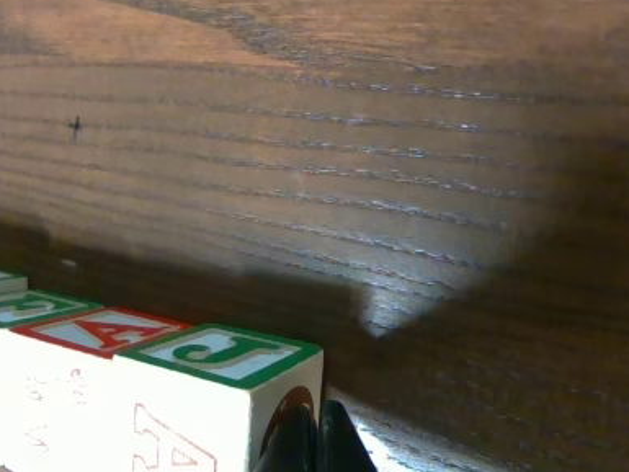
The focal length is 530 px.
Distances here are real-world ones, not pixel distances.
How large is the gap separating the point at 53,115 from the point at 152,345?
7.6 cm

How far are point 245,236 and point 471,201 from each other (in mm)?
47

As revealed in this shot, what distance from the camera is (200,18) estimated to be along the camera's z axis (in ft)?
0.381

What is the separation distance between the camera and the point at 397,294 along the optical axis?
0.100 m

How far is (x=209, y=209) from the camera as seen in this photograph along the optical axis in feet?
0.386

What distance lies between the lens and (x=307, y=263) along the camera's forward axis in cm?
10.8

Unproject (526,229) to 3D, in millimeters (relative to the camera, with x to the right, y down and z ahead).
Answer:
(36, -1, 90)

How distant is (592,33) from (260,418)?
0.080 metres

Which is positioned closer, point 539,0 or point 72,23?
point 539,0

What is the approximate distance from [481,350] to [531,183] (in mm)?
30

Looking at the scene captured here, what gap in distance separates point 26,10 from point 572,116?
0.135 metres

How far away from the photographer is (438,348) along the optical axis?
0.320 ft

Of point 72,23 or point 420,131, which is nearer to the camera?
point 420,131

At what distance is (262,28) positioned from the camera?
0.361 feet

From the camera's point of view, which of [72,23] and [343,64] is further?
[72,23]

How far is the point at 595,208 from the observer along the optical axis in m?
0.086

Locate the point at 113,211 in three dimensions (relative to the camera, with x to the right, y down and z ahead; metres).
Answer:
(-0.049, -0.006, 0.130)

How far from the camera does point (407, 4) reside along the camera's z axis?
0.097 metres

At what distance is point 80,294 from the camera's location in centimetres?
13.6

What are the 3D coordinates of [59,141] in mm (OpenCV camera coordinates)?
(-66, -25, 137)
